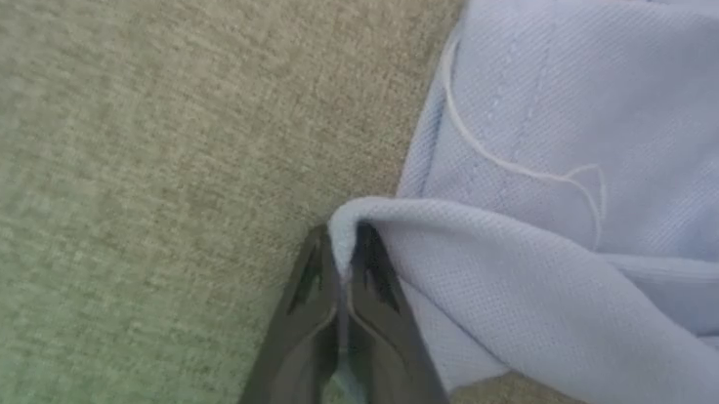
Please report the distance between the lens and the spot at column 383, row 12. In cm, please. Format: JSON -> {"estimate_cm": 10.0}
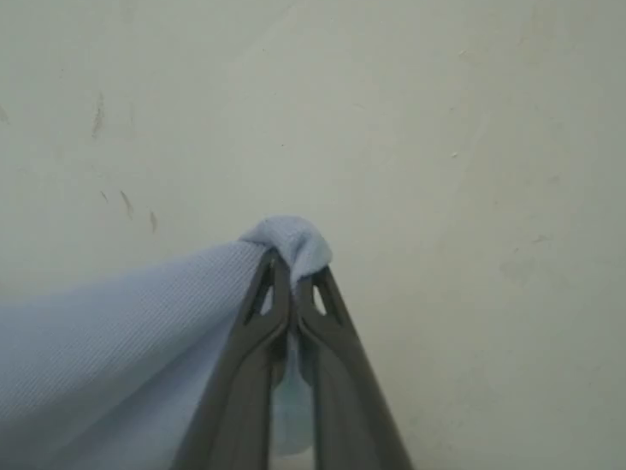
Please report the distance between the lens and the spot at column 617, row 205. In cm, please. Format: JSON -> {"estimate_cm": 28.4}
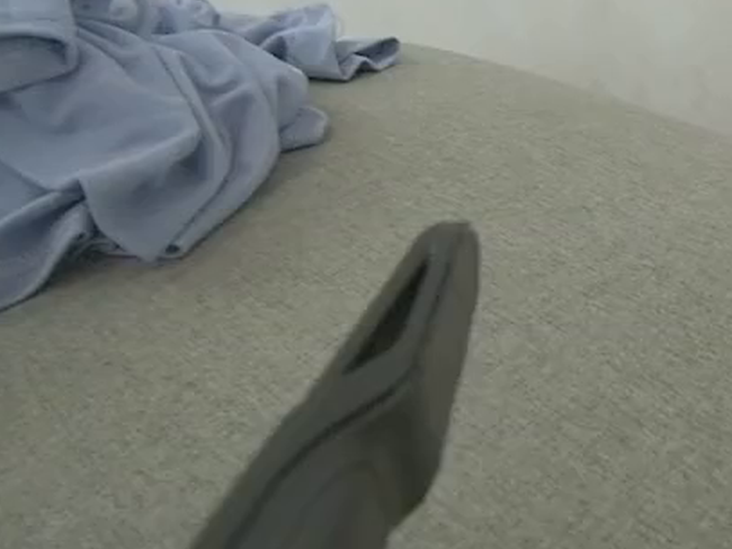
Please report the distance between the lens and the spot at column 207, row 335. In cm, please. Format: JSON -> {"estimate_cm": 30.8}
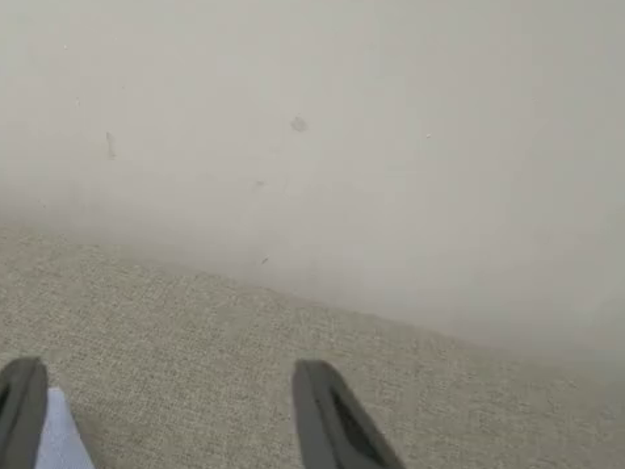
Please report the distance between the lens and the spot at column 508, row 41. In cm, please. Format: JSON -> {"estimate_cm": 35.7}
